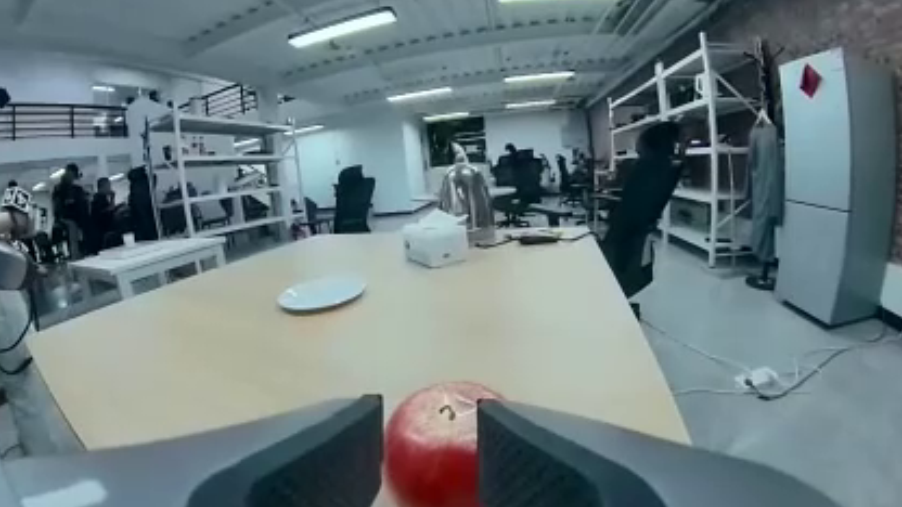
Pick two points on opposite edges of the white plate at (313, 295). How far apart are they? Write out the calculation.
Physical size: about 14.9 cm
Edge pixels: (281, 304), (365, 282)
Apparent size = sqrt((365 - 281)^2 + (304 - 282)^2) = 87 px
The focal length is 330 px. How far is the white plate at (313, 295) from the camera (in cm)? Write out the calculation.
Distance from the camera = focal length * physical size / apparent size = 330 * 14.9 / 87 = 56.5 cm
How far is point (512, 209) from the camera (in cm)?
399.4
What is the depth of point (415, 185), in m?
5.348
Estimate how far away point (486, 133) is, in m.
5.090
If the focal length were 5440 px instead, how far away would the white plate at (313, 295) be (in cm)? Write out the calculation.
Distance from the camera = focal length * physical size / apparent size = 5440 * 14.9 / 87 = 931.7 cm
